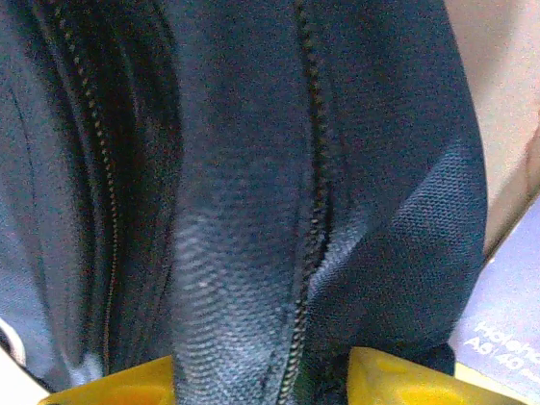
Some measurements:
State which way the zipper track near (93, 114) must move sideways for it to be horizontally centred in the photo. Right
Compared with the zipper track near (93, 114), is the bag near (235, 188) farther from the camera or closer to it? Closer
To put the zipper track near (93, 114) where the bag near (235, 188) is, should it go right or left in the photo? Right
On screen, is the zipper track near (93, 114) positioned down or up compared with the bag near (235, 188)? Up
